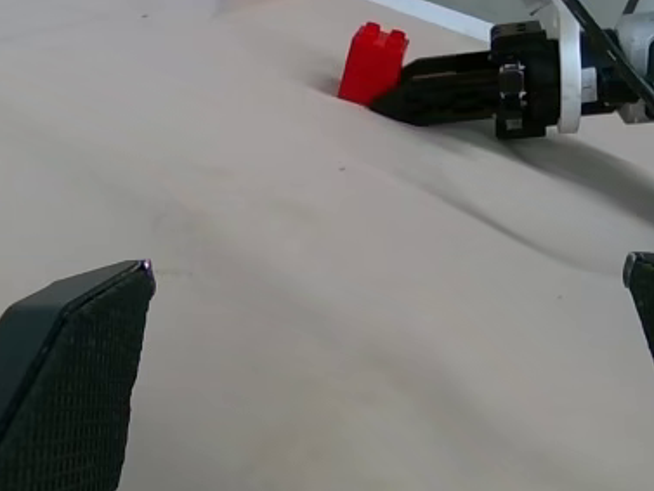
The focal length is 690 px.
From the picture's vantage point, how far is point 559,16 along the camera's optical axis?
36.1cm

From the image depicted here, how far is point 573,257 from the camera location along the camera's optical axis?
1.014ft

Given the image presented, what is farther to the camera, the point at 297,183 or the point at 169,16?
the point at 169,16

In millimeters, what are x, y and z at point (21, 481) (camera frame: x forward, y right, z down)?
(62, -28, 21)

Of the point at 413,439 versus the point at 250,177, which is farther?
the point at 250,177

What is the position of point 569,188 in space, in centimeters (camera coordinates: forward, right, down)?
(37.2, 13.2, -3.1)

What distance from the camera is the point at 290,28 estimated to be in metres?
0.500

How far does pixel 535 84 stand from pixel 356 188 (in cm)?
12.7

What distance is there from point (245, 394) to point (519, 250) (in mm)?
157

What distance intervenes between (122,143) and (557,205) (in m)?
0.216

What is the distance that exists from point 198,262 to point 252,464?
3.47 inches

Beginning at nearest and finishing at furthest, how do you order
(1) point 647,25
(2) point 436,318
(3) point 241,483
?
(3) point 241,483, (2) point 436,318, (1) point 647,25

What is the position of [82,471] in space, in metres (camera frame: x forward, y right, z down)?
(0.074, -0.027, 0.025)

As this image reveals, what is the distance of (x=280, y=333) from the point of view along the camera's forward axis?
0.222 metres

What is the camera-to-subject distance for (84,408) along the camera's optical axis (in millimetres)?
75

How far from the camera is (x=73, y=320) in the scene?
0.076 m

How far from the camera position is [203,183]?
291mm

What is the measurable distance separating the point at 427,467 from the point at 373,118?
243 mm

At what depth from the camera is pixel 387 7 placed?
630 millimetres

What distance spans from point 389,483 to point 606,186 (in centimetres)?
26.6

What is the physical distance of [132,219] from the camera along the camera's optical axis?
25.8 cm

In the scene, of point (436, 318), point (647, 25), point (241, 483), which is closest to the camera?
point (241, 483)
